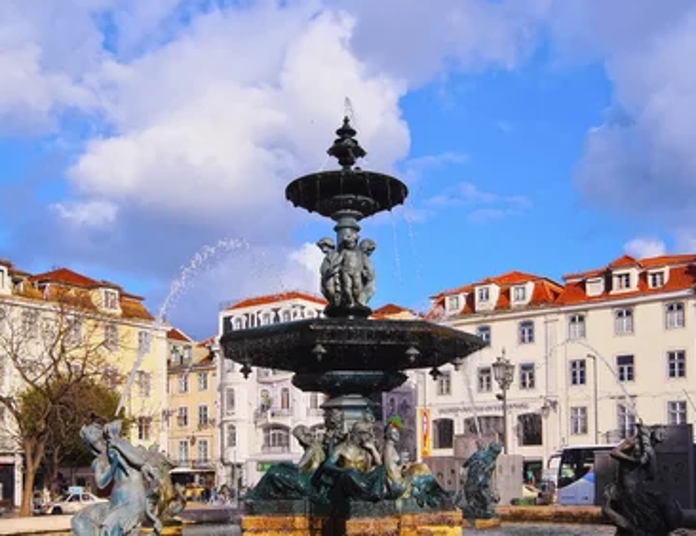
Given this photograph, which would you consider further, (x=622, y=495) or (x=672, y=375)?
(x=672, y=375)

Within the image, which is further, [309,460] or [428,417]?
[428,417]

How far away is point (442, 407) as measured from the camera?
5882 centimetres

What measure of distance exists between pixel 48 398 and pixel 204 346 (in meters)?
38.5

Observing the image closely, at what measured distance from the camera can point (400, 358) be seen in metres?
11.9

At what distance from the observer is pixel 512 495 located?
26122mm

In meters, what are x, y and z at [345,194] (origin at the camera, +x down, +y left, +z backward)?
(-0.96, 0.04, -12.91)

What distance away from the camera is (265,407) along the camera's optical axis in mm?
64104

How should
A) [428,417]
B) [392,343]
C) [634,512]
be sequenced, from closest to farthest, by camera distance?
[634,512] < [392,343] < [428,417]

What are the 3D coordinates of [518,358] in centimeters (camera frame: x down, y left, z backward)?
(528, -994, -5619)

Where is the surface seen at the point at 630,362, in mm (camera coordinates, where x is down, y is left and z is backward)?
(5120, -15355, -52246)

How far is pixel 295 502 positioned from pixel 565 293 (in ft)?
155

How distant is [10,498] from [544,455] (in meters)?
29.0

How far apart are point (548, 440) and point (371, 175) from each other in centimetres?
4445

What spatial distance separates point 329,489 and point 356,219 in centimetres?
381

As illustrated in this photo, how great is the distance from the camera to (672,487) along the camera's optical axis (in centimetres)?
2150

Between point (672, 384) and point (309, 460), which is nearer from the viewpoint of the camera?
point (309, 460)

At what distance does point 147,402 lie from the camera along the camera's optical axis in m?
60.0

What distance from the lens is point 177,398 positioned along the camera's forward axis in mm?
69451

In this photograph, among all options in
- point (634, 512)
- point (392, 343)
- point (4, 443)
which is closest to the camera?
point (634, 512)

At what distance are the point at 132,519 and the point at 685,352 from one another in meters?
46.8

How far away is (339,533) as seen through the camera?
10.7 m

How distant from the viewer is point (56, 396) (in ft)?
110
